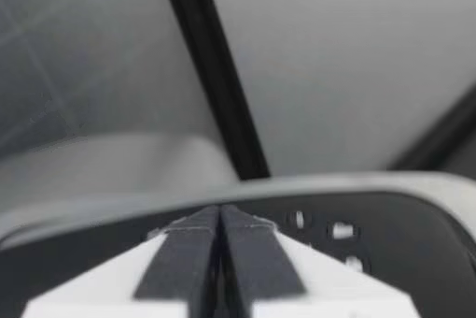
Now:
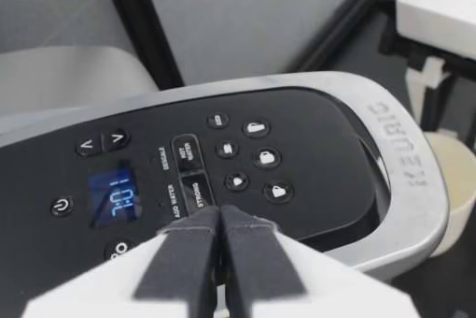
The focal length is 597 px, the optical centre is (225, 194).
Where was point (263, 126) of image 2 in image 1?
[352, 231]
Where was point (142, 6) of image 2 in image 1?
[234, 101]
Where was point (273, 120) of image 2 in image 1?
[364, 224]
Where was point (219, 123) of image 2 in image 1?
[301, 223]
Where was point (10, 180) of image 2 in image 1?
[68, 267]
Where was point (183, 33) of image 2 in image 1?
[274, 131]
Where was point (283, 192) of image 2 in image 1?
hidden
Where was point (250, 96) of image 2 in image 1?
[339, 196]
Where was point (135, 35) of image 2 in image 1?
[225, 129]
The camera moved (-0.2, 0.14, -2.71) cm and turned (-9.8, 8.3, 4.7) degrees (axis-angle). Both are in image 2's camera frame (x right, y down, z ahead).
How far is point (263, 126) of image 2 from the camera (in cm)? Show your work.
Match in image 1: (352, 231)
Lens distortion: small
Corrected for the turn = (352, 231) rotated by (9.8, -8.3, -4.7) degrees = (262, 122)
Parallax in y = 122 - 126 = -4 px, too small to triangulate
Depth ≈ 23.0 cm
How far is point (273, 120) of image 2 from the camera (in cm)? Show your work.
Match in image 1: (364, 224)
Lens distortion: small
Corrected for the turn = (364, 224) rotated by (9.8, -8.3, -4.7) degrees = (274, 114)
Parallax in y = 114 - 120 = -6 px, too small to triangulate
Depth ≈ 23.3 cm
